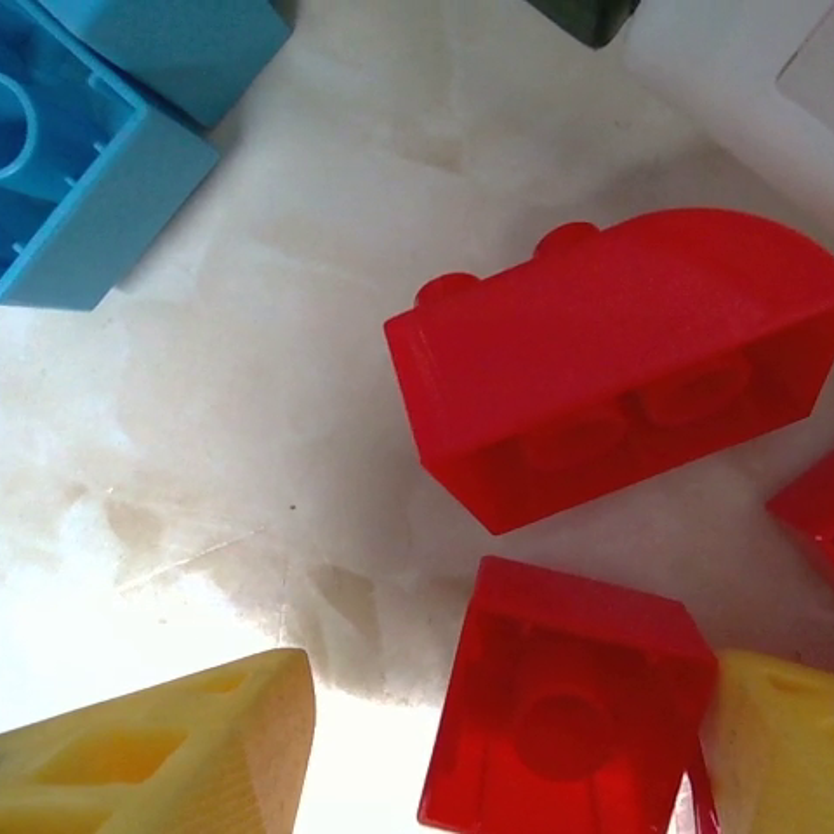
(1) Before grasping the red lego at x=659, y=339, does the gripper need to go left? Answer yes or no.
Solution: No
